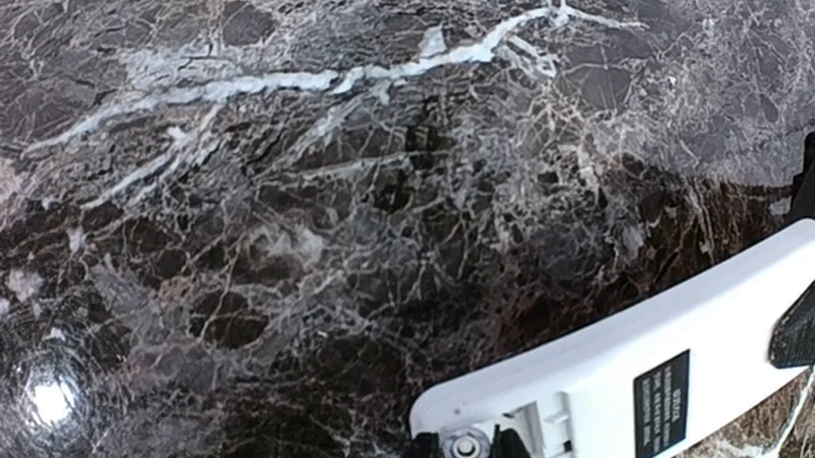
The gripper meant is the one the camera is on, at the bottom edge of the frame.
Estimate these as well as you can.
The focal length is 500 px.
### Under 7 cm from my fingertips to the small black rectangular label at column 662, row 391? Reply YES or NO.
YES

